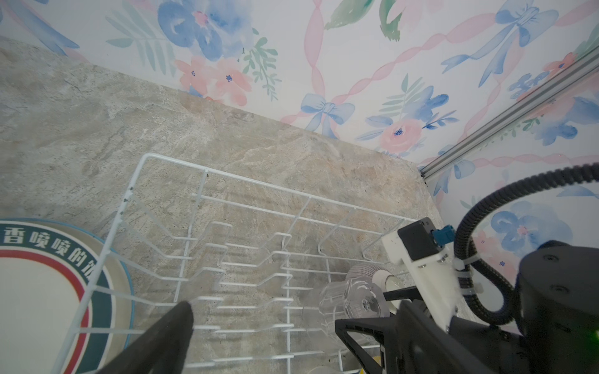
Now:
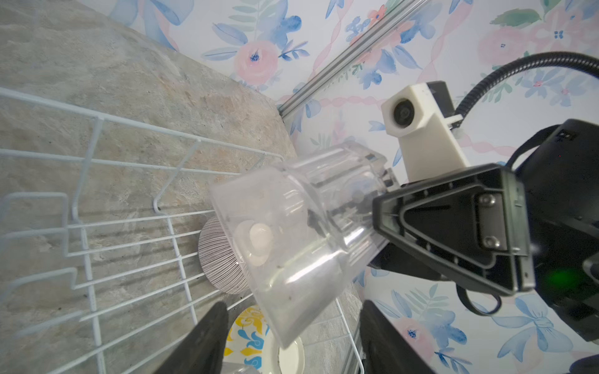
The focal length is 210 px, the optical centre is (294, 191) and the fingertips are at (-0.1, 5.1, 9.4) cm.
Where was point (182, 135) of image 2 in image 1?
[342, 204]
